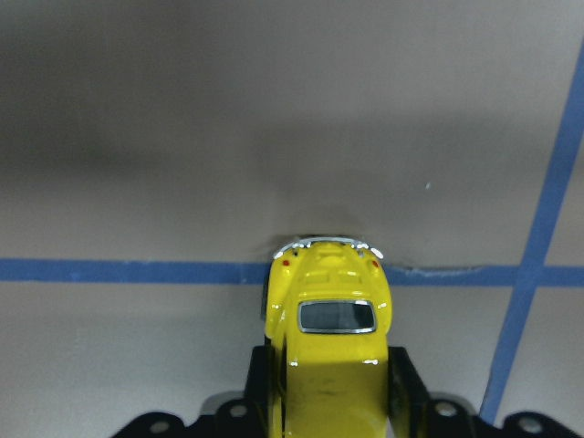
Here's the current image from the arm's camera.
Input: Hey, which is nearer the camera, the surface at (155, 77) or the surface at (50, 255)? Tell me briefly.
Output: Closer: the surface at (155, 77)
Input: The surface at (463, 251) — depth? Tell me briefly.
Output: Approximately 6.8 inches.
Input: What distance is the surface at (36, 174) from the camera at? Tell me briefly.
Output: Somewhere near 6.0 inches.
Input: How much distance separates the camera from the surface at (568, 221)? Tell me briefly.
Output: Roughly 6.7 inches.
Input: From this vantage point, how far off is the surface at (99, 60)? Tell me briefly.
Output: Around 5.5 inches.
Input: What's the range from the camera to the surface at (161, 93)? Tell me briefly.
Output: Looks like 5.7 inches.
